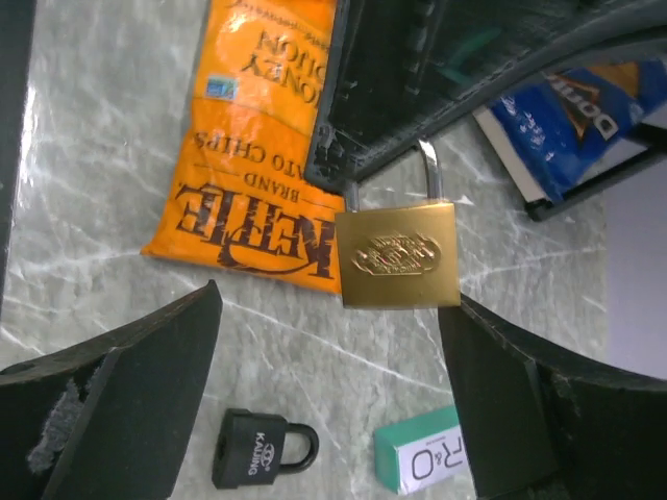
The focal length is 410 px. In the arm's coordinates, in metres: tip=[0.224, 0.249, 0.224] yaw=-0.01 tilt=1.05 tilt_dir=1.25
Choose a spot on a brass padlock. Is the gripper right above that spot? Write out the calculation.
Brass padlock: pixel (397, 252)
Going straight down, the gripper lands at: (326, 298)
Gap right in the picture ~ 0.006 m
Gap up in the picture ~ 0.014 m
Picture right, in the arm's axes = (cos(yaw), sin(yaw)) = (cos(-0.01), sin(-0.01)) = (1.000, -0.010)
Picture up, in the arm's axes = (-sin(yaw), cos(yaw)) = (0.010, 1.000)
Move = gap right * picture right + gap up * picture up = 0.006 * (1.000, -0.010) + 0.014 * (0.010, 1.000) = (0.006, 0.014) m
Target = tip + move = (0.224, 0.249) + (0.006, 0.014) = (0.230, 0.263) m
Length of the move = sqrt(0.006**2 + 0.014**2) = 0.015 m
Lined up (within 0.02 m)? 0.015 < 0.02, so yes
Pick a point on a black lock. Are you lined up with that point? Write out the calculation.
Black lock: pixel (251, 440)
Going straight down, the gripper lands at: (326, 298)
Gap right in the picture ~ 0.028 m, ignoring height (the point only appears left of the landing spot because of the viewpoint)
Gap up in the picture ~ -0.116 m
Picture right, in the arm's axes = (cos(yaw), sin(yaw)) = (cos(-0.01), sin(-0.01)) = (1.000, -0.010)
Picture up, in the arm's axes = (-sin(yaw), cos(yaw)) = (0.010, 1.000)
Move = gap right * picture right + gap up * picture up = 0.028 * (1.000, -0.010) + (-0.116) * (0.010, 1.000) = (0.027, -0.116) m
Target = tip + move = (0.224, 0.249) + (0.027, -0.116) = (0.251, 0.133) m
Length of the move = sqrt(0.027**2 + (-0.116)**2) = 0.119 m
Lined up (within 0.02 m)? 0.119 >= 0.02, so no
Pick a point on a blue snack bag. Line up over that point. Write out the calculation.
Blue snack bag: pixel (561, 122)
Going straight down, the gripper lands at: (326, 298)
Gap right in the picture ~ 0.341 m
Gap up in the picture ~ 0.181 m
Picture right, in the arm's axes = (cos(yaw), sin(yaw)) = (cos(-0.01), sin(-0.01)) = (1.000, -0.010)
Picture up, in the arm's axes = (-sin(yaw), cos(yaw)) = (0.010, 1.000)
Move = gap right * picture right + gap up * picture up = 0.341 * (1.000, -0.010) + 0.181 * (0.010, 1.000) = (0.343, 0.178) m
Target = tip + move = (0.224, 0.249) + (0.343, 0.178) = (0.567, 0.427) m
Length of the move = sqrt(0.343**2 + 0.178**2) = 0.386 m
Lined up before the move (within 0.02 m)? 0.386 >= 0.02, so no
